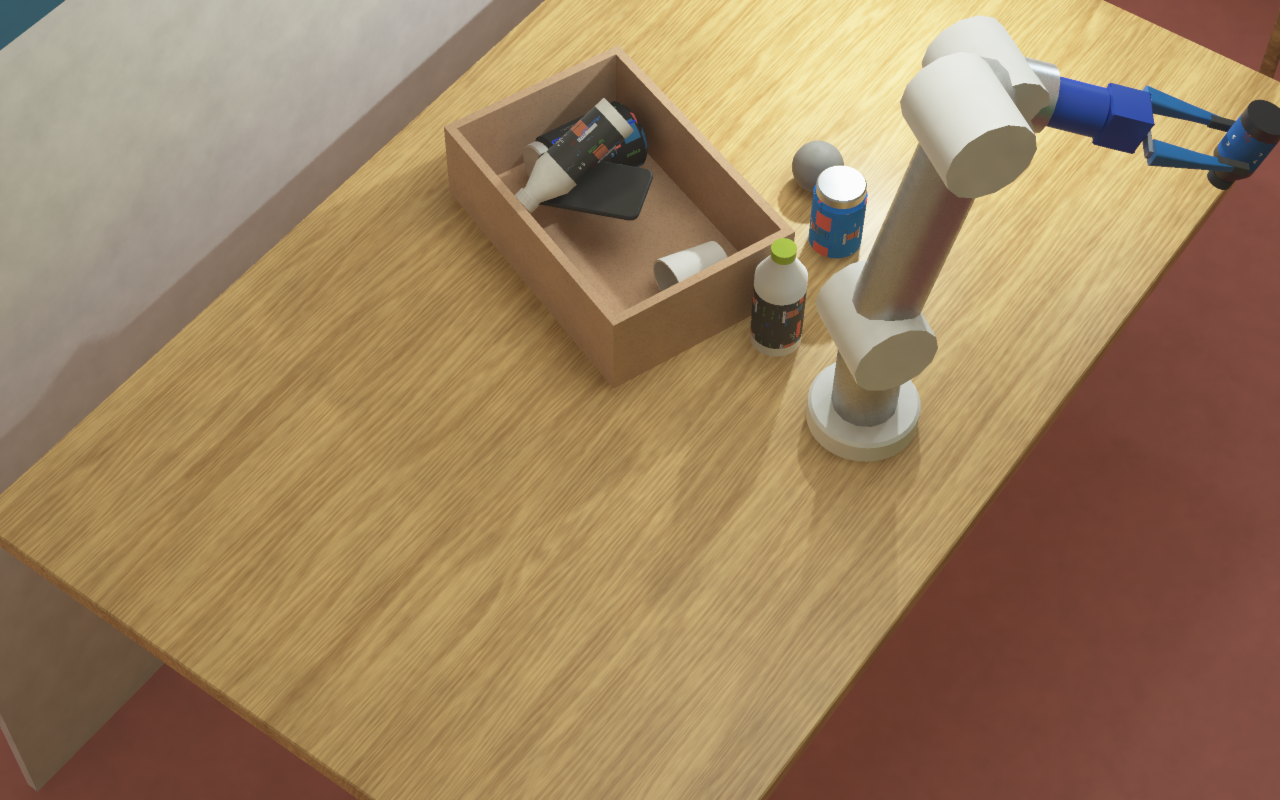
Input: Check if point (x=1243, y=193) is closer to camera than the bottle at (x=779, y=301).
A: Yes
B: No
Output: B
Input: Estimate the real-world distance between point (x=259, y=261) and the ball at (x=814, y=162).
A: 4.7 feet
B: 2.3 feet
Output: B
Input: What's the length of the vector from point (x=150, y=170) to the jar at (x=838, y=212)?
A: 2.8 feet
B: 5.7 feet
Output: A
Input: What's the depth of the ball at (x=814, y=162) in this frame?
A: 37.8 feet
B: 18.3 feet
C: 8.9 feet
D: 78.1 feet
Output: C
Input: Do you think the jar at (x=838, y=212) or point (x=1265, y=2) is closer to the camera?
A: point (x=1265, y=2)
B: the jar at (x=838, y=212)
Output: B
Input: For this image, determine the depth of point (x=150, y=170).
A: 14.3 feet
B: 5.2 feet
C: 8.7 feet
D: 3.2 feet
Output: C
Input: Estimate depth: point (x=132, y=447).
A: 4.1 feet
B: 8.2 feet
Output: B
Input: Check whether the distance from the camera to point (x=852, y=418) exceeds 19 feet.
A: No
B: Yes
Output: A
